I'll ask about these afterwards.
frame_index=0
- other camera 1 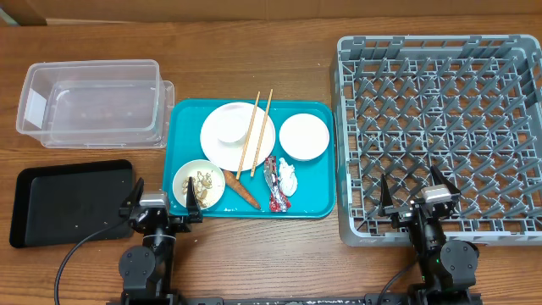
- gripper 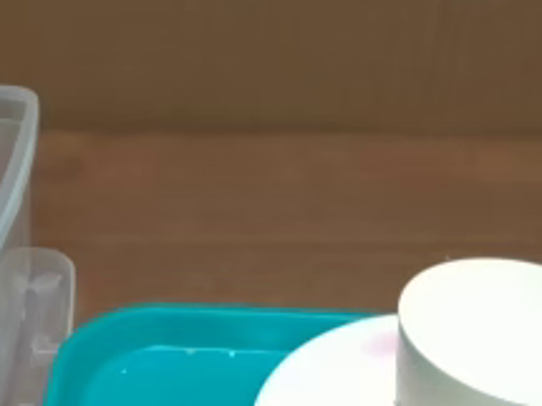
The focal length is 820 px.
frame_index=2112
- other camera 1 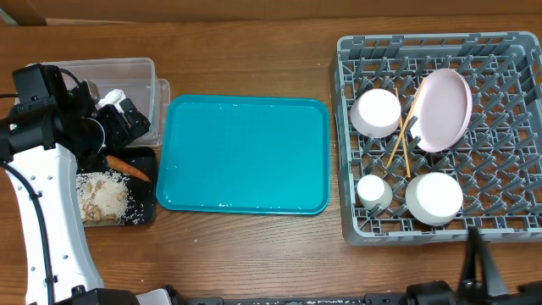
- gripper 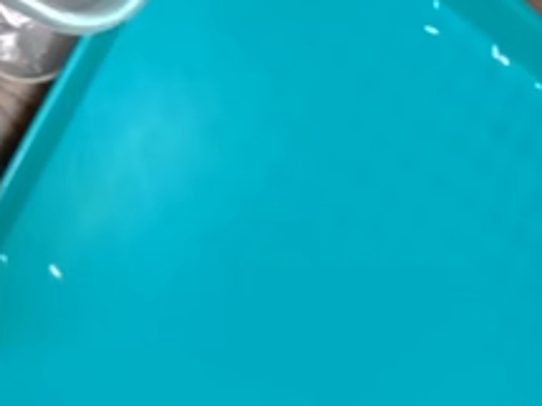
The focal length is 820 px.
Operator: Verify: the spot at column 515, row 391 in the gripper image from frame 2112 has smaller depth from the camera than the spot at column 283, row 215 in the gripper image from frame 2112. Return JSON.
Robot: {"answer": false}
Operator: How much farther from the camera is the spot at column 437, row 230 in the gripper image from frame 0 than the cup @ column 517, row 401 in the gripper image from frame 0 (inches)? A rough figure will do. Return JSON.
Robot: {"answer_in": 11}
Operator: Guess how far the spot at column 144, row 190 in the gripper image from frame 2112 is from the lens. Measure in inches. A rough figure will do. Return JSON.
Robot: {"answer_in": 12}
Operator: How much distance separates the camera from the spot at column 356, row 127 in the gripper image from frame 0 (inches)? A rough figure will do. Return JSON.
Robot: {"answer_in": 25}
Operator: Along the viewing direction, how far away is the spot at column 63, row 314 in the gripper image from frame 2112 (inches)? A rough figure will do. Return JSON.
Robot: {"answer_in": 12}
